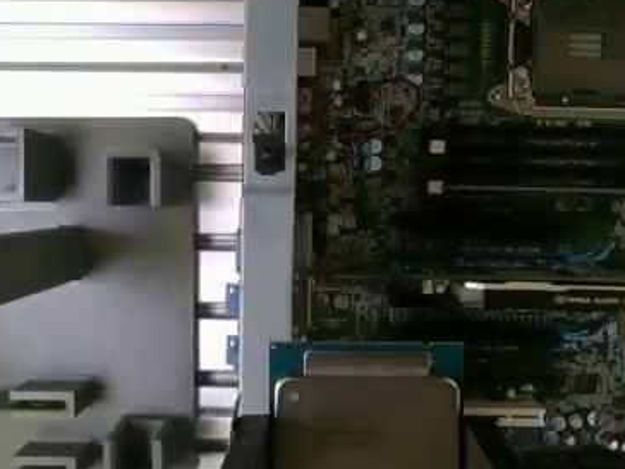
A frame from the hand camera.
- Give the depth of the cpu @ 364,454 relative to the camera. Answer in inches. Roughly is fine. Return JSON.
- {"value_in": 6}
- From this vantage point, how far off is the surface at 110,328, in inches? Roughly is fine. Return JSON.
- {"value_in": 15}
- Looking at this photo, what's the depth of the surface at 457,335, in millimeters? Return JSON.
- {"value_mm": 369}
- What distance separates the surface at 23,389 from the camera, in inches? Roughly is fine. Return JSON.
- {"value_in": 15}
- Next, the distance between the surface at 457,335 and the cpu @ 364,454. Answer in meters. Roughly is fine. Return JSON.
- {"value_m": 0.22}
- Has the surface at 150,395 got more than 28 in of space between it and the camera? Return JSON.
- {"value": false}
